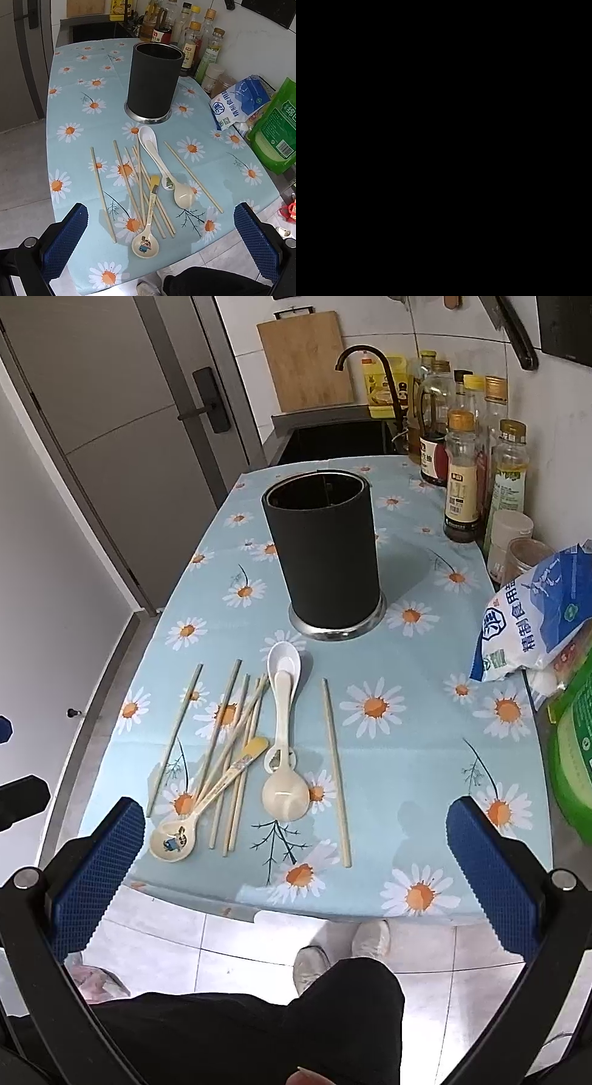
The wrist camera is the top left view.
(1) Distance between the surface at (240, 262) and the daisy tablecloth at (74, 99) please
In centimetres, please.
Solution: Approx. 138.7 centimetres.
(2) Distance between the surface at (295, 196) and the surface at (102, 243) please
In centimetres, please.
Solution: Approx. 180.1 centimetres.
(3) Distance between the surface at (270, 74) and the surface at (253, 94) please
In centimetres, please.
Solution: Approx. 8.4 centimetres.
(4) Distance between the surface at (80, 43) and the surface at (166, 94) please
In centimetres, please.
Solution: Approx. 61.1 centimetres.
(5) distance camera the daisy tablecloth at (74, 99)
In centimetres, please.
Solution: Approx. 45.0 centimetres.
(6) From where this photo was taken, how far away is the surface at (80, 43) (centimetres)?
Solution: Approx. 70.4 centimetres.
